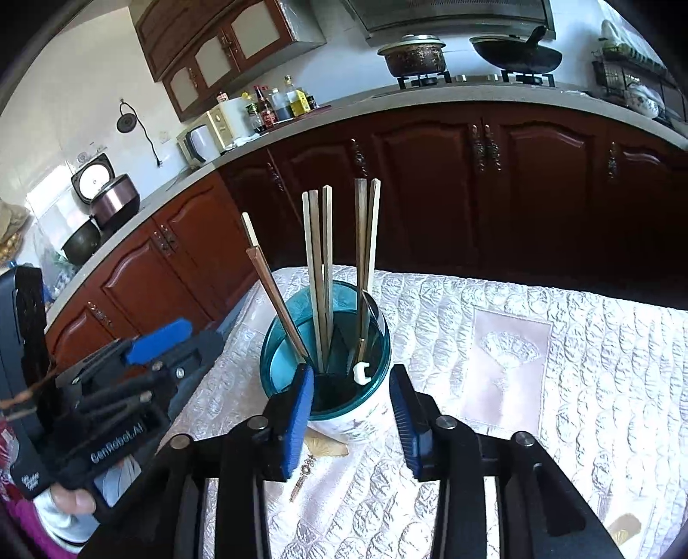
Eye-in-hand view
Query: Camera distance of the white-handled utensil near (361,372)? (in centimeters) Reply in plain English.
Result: The camera sees the white-handled utensil near (361,372) at a depth of 17.9 centimeters.
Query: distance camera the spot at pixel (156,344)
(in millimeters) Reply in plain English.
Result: The depth of the spot at pixel (156,344) is 160 millimeters.
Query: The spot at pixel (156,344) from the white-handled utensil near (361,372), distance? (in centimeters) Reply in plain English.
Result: The actual distance between the spot at pixel (156,344) and the white-handled utensil near (361,372) is close to 15.4 centimeters.
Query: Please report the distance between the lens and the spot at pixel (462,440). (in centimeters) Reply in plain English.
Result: The camera sees the spot at pixel (462,440) at a depth of 6.8 centimeters.
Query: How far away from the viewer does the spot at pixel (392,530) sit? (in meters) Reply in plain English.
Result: The z-distance from the camera to the spot at pixel (392,530) is 0.186 meters.
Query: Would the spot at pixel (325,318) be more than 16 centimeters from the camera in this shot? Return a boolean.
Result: true
